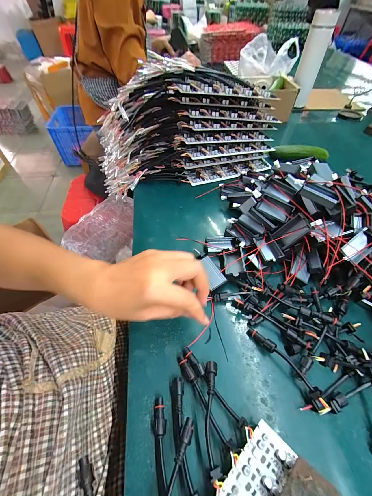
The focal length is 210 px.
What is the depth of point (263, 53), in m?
0.688
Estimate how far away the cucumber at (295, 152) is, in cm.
51.9
